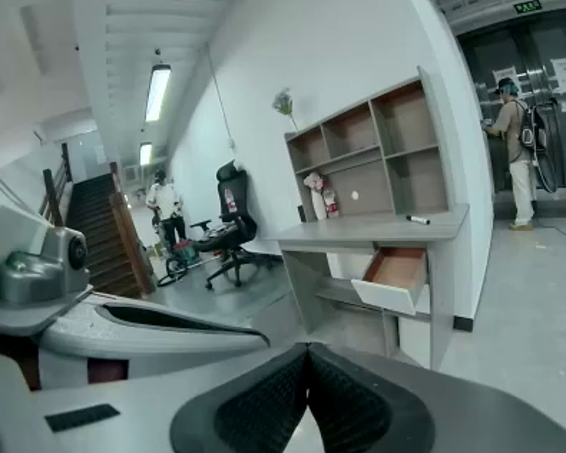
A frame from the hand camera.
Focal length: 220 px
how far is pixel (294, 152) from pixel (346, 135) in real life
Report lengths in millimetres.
366 millimetres
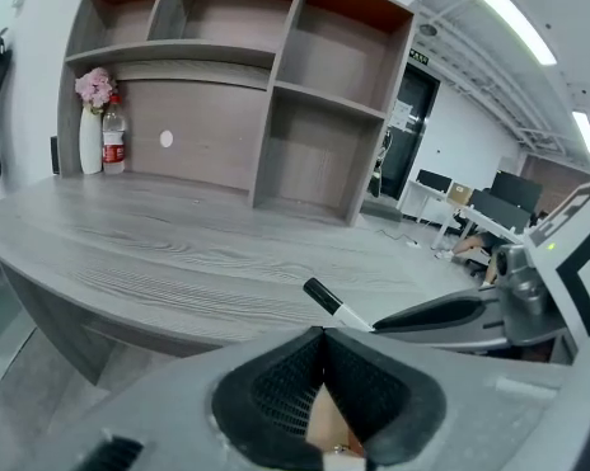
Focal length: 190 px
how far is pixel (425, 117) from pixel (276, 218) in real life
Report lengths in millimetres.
3825 millimetres
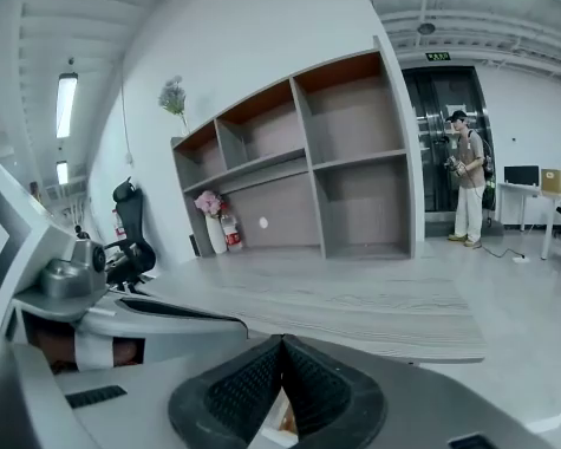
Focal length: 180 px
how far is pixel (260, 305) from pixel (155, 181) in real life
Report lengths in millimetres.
1331 millimetres
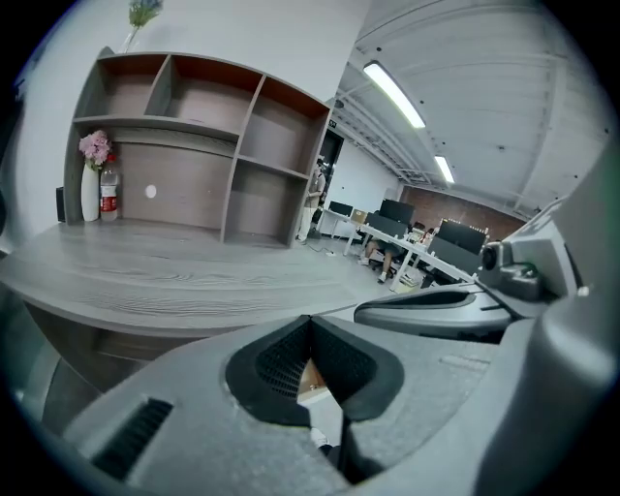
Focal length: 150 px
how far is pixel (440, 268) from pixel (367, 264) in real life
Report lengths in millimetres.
1508 millimetres
